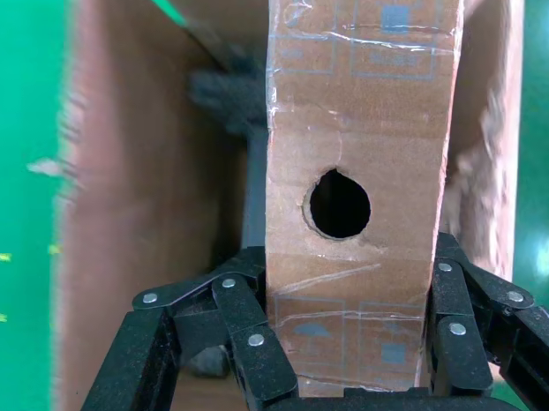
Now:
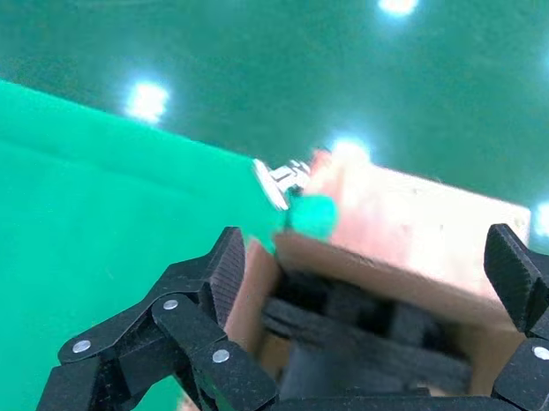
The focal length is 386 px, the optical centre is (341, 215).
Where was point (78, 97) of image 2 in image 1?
out of view
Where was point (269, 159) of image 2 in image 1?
out of view
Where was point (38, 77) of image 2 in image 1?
out of view
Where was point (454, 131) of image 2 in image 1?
out of view
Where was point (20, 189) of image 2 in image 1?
out of view
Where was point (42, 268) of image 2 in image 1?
out of view
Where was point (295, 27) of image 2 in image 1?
out of view
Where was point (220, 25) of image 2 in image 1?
out of view
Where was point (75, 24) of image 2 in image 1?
out of view
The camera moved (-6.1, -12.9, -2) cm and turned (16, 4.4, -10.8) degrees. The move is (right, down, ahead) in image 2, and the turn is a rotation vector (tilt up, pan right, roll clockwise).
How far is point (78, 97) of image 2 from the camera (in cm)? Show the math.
Match in image 1: out of view, so can't triangulate
Depth ~ 49.8 cm
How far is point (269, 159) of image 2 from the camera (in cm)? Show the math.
Match in image 1: out of view, so can't triangulate
Depth ~ 51.1 cm
